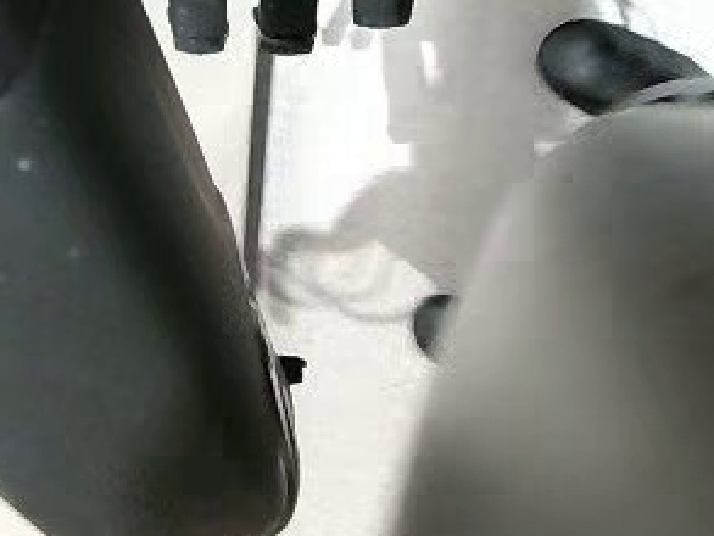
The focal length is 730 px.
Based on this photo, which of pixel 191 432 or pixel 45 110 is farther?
pixel 191 432

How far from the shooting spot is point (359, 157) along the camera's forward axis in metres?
0.736

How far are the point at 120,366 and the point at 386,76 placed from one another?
668 mm

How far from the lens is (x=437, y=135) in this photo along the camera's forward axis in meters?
0.712

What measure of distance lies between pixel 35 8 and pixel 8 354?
31 mm

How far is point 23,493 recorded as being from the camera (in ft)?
0.247

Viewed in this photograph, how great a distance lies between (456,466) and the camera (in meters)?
0.095

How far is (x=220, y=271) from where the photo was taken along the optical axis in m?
0.076

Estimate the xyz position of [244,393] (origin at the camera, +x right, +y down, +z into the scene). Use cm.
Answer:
(-1.3, 1.4, 8.4)

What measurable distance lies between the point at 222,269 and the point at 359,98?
0.662 metres

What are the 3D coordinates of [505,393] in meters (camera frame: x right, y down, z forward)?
(0.018, 0.015, 0.100)

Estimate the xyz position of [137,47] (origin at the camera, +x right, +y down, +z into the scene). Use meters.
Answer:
(-0.019, -0.019, 0.061)

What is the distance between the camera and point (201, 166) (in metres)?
0.076

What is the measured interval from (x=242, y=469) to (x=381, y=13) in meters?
0.120

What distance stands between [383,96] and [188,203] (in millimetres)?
664

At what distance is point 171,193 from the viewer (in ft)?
0.216

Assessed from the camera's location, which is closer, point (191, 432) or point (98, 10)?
point (98, 10)

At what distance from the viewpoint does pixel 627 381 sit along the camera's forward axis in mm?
90

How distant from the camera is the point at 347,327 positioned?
0.797 meters
